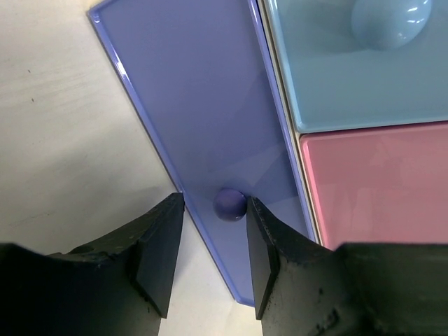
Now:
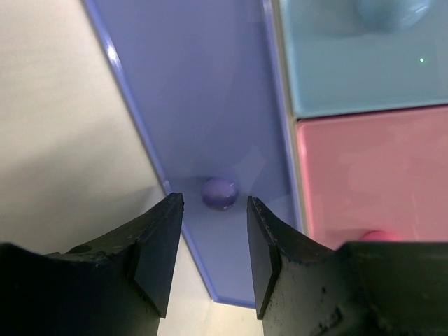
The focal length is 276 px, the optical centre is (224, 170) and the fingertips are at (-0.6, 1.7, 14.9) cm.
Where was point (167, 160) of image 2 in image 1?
[181, 167]
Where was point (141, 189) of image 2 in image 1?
[155, 191]
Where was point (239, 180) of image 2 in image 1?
[248, 186]
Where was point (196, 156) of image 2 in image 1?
[205, 162]
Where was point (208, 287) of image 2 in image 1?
[231, 288]
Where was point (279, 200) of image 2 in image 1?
[289, 208]
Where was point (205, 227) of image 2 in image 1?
[220, 231]
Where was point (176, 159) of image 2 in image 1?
[188, 167]
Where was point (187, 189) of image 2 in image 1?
[200, 195]
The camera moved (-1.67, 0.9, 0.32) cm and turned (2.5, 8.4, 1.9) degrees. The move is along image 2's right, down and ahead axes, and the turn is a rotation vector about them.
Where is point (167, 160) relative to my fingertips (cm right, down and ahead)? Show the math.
In image 1: (181, 167)
Lens distortion: small
With the camera's turn undone = (181, 167) rotated by (-2.5, -8.4, -1.9) degrees = (138, 181)
Shift in x = 138 - 167 = -29 px
Pixels from centre = 138 - 224 = -86 px
Depth = (focal length * move right - pixels from centre * move ahead) / shift = (276 * (-1.67) - (-86) * 0.32) / (-29) = (-460.92 - (-27.52)) / (-29) = -433.4 / (-29) = 14.9 cm
Right of the camera = (x - centre x) * depth / focal length = (167 - 224) * 14.9 / 276 = -3.1 cm
Down from the camera = (y - centre y) * depth / focal length = (160 - 170) * 14.9 / 276 = -0.5 cm
From the fingertips = (right, down, depth) - fingertips = (-3.1, -0.5, 14.9) - (-0.6, 1.7, 14.9) = (-2.5, -2.2, 0.0) cm
Between the fingers? no
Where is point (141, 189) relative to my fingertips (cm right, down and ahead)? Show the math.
In image 1: (155, 191)
Lens distortion: small
With the camera's turn undone = (155, 191) rotated by (-2.5, -8.4, -1.9) degrees = (111, 208)
Shift in x = 111 - 141 = -30 px
Pixels from centre = 111 - 224 = -113 px
Depth = (focal length * move right - pixels from centre * move ahead) / shift = (276 * (-1.67) - (-113) * 0.32) / (-30) = (-460.92 - (-36.16)) / (-30) = -424.76 / (-30) = 14.2 cm
Right of the camera = (x - centre x) * depth / focal length = (141 - 224) * 14.2 / 276 = -4.3 cm
Down from the camera = (y - centre y) * depth / focal length = (189 - 170) * 14.2 / 276 = 1.0 cm
From the fingertips = (right, down, depth) - fingertips = (-4.3, 1.0, 14.2) - (-0.6, 1.7, 14.9) = (-3.7, -0.7, -0.7) cm
Between the fingers? maybe
